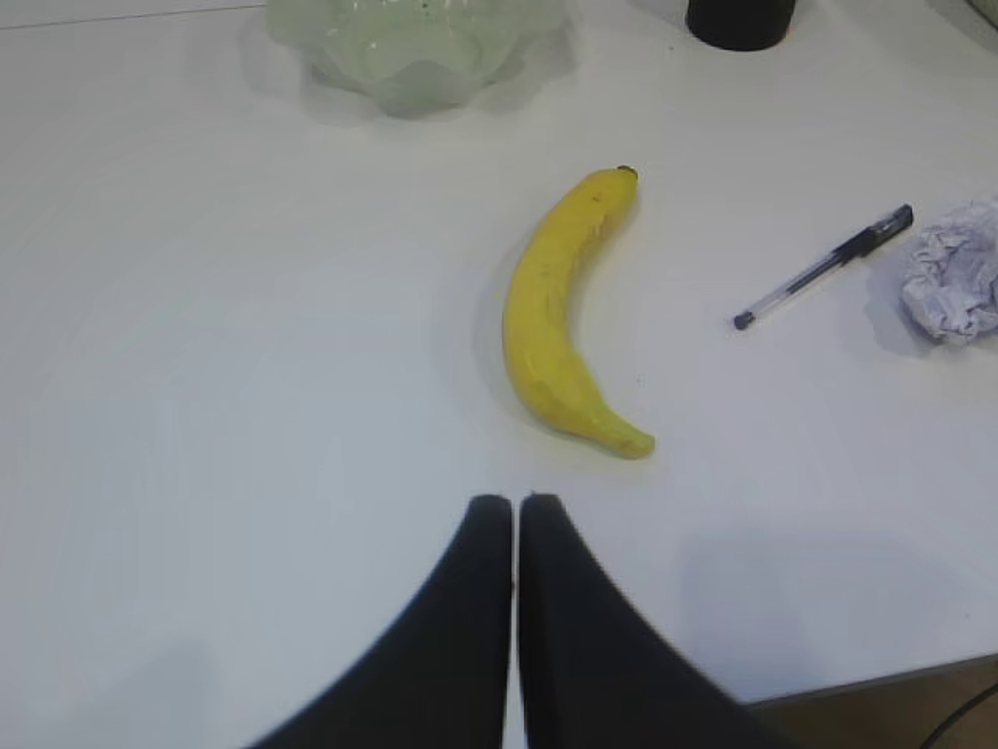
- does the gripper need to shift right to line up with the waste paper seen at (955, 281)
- yes
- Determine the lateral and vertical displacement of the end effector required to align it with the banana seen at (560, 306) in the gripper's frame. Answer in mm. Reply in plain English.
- Move 27 mm right and 48 mm down.
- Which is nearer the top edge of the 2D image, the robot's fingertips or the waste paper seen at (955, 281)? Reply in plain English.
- The waste paper seen at (955, 281) is nearer the top of the 2D image than the robot's fingertips.
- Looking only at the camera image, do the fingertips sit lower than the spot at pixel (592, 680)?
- No.
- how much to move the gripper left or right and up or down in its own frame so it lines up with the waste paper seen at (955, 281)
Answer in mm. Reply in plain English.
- It's 242 mm right and 44 mm down.
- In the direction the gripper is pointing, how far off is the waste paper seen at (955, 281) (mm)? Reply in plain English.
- Approximately 305 mm.
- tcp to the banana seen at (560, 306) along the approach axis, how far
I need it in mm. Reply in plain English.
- Roughly 275 mm ahead of the tips.
